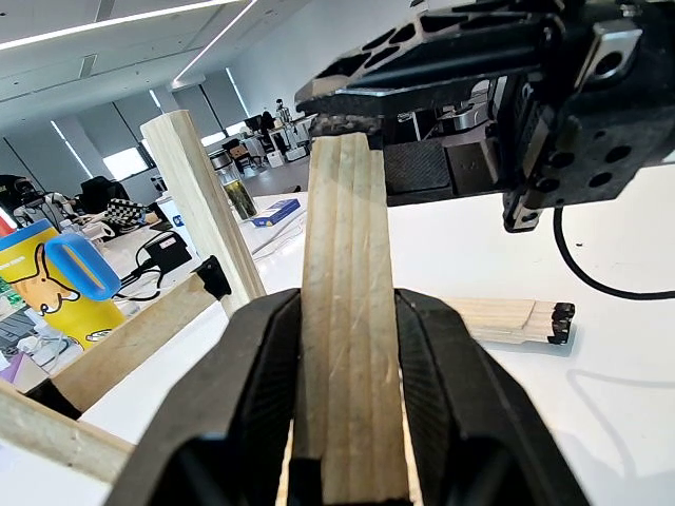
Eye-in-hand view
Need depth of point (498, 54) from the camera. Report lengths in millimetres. 85
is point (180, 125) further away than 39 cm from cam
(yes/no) no
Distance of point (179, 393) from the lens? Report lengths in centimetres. 5.7
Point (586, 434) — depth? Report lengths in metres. 0.182
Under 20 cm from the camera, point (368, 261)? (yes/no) yes
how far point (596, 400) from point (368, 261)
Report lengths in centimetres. 19.4
